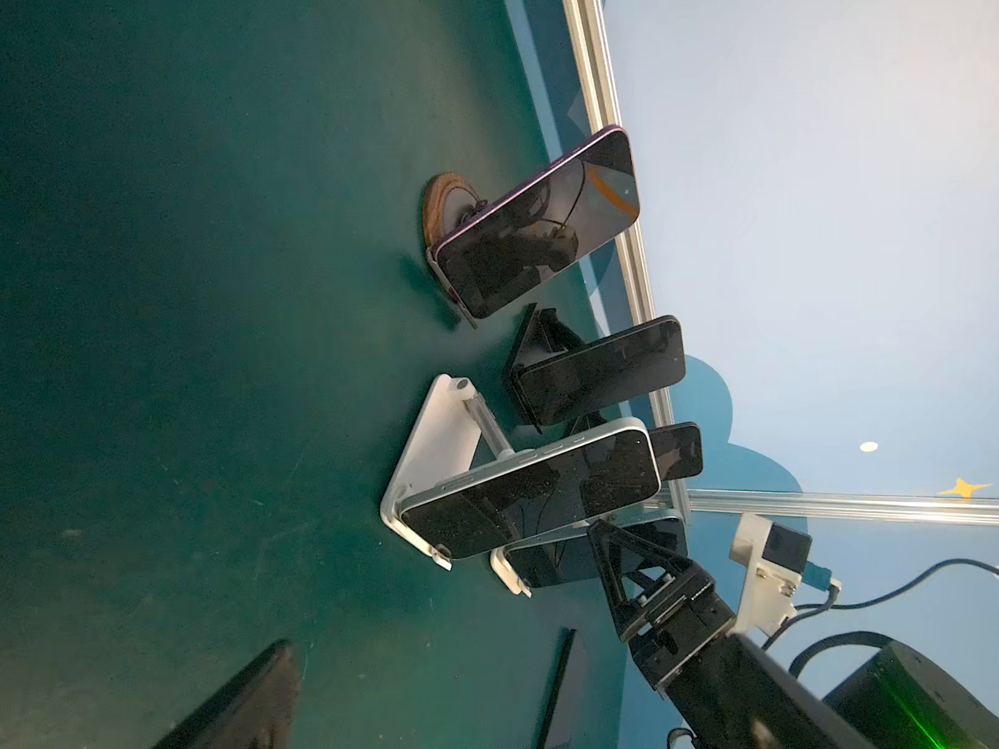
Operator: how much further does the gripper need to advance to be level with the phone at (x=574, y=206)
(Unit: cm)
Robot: 23.7 cm.
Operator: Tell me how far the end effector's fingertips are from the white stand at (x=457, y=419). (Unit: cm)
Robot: 21.5 cm.
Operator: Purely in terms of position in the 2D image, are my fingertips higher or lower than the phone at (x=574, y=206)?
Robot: Lower.
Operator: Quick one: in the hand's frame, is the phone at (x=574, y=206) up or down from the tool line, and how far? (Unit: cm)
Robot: Up 6.9 cm.
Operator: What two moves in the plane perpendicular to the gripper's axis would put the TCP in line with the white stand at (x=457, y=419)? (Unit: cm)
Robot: Left 3.8 cm and down 6.2 cm.
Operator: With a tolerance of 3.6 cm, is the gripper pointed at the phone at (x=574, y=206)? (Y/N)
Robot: N.
